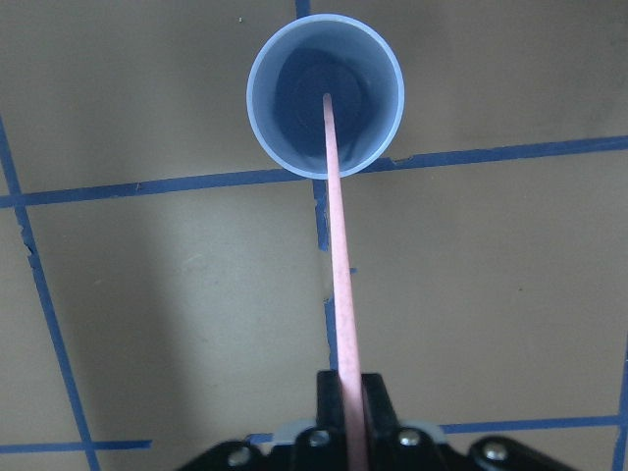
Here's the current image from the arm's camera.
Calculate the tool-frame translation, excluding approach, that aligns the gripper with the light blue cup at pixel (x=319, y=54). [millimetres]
Left by 10 millimetres; up by 160 millimetres
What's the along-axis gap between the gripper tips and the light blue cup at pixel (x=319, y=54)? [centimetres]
16 centimetres
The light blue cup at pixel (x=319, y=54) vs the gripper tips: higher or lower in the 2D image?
Higher
